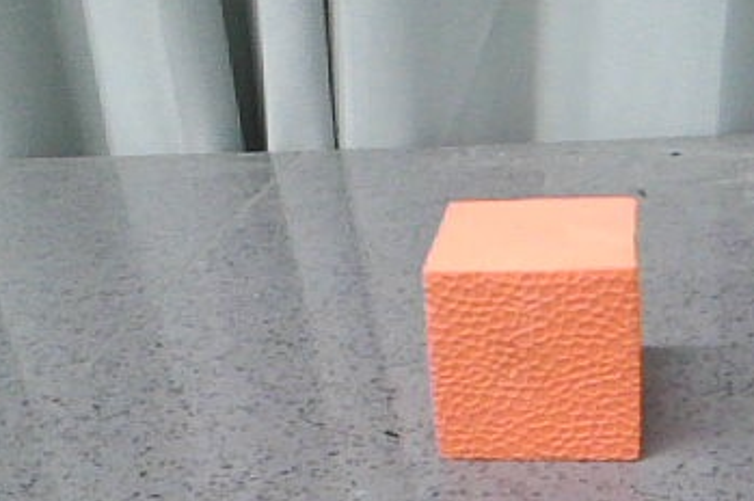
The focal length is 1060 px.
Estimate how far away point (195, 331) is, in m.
0.417
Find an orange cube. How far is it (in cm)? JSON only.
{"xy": [530, 279], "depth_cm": 28.5}
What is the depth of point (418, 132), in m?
0.652
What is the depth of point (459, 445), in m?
0.313
